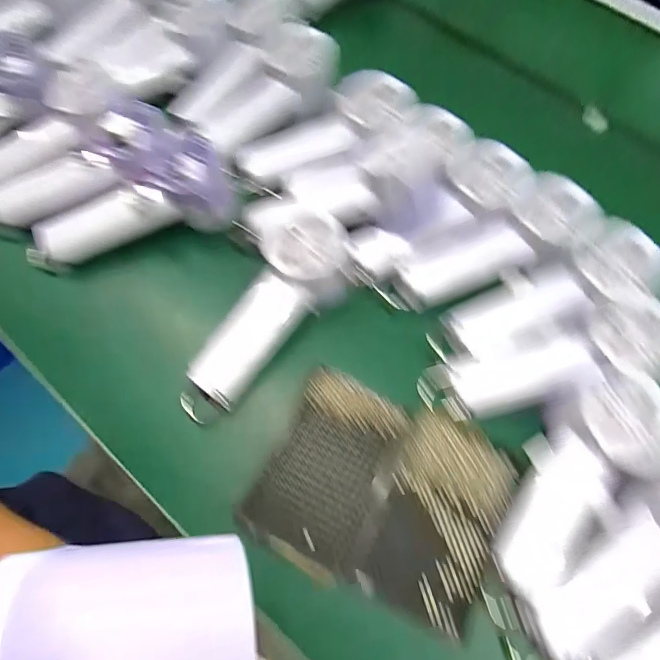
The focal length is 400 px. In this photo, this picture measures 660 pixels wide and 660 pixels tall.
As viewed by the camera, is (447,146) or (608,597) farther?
(447,146)

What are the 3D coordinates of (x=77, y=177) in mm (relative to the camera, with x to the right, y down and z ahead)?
(-234, -140, 388)

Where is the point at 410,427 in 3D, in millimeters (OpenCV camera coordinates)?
(65, 80, 322)

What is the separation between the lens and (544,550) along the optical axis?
0.277 m

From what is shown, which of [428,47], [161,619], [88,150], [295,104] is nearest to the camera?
[161,619]

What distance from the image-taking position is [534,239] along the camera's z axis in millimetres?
362

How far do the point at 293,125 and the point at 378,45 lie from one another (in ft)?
1.148

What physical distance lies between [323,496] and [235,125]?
0.400 m

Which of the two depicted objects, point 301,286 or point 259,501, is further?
point 301,286

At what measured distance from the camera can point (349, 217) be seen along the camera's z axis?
0.364 m

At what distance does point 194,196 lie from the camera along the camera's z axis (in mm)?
366

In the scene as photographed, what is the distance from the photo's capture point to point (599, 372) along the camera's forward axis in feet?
0.996

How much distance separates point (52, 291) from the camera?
39.2 cm

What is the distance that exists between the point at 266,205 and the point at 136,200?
0.115 meters

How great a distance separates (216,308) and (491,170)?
0.953 feet

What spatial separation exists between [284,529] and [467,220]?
309mm

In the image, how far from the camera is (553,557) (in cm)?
27.5

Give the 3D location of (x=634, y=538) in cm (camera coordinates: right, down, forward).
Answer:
(21.4, 14.7, 27.1)

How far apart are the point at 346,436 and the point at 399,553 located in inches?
3.67

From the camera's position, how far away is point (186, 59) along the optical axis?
1.551 feet

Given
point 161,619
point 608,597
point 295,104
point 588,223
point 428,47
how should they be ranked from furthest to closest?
point 428,47 → point 295,104 → point 588,223 → point 608,597 → point 161,619

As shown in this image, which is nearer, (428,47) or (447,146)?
(447,146)

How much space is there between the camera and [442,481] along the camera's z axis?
1.000 feet
